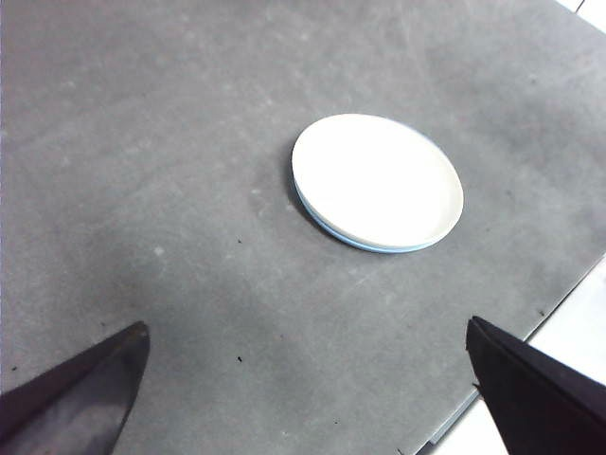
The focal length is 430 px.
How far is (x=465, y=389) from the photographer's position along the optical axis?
1.322 feet

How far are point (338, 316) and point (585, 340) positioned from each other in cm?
26.3

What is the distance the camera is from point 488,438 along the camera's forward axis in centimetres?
38.4

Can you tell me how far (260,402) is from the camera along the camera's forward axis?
0.37 m

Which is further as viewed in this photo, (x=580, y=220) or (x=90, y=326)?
(x=580, y=220)

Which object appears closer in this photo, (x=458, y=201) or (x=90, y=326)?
(x=90, y=326)

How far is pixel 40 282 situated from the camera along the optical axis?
0.39 m

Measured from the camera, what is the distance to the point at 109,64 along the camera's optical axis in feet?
1.85

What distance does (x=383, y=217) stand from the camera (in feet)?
1.60

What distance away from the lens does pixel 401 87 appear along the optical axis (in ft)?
2.08

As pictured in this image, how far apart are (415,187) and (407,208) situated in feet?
0.12

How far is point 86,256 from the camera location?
1.362 ft

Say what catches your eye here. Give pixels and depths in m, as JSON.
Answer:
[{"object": "white plate", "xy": [376, 181], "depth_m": 0.518}, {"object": "blue plate", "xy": [327, 228], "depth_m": 0.460}]

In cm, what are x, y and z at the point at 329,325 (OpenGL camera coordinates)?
(1.8, -9.4, -41.5)

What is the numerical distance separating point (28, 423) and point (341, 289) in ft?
1.22

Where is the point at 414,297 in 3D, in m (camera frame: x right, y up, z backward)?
(0.108, -0.072, -0.448)

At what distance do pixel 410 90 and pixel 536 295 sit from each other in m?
0.33

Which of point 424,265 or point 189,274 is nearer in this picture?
point 189,274
